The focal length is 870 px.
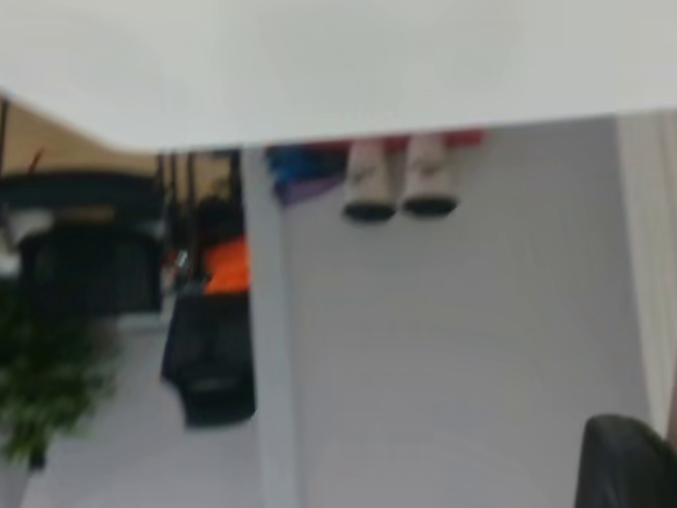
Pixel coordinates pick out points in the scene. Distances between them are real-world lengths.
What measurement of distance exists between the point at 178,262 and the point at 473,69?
3.055 metres

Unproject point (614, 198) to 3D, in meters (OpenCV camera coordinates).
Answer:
(0.517, -0.104, 1.643)

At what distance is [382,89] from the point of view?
556 mm

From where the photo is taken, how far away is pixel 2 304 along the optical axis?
18.807 ft

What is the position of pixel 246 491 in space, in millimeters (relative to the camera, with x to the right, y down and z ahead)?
(-530, 1378, 5051)

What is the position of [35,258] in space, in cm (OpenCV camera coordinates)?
(-115.7, 1.8, 338.5)

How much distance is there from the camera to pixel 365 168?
1649mm

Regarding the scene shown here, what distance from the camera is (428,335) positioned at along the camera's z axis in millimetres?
1711

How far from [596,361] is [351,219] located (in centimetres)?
53.7

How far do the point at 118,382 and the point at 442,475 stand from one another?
4.006m

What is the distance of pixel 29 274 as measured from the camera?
3389 mm

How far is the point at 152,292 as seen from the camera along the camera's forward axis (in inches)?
130.32

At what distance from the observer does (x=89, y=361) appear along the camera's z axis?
220.90 inches

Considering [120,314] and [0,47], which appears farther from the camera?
[120,314]

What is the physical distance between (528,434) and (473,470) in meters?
0.128

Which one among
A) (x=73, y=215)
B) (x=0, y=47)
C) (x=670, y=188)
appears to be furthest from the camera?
(x=73, y=215)

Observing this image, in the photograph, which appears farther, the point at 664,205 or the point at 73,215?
the point at 73,215

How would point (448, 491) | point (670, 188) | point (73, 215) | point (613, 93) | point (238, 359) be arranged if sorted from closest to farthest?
point (613, 93), point (670, 188), point (448, 491), point (73, 215), point (238, 359)

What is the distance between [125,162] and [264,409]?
1.750 m

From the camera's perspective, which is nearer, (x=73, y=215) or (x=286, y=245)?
(x=286, y=245)

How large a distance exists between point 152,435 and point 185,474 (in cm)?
30.6

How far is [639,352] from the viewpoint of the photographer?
1612mm

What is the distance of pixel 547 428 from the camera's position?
164.5 centimetres
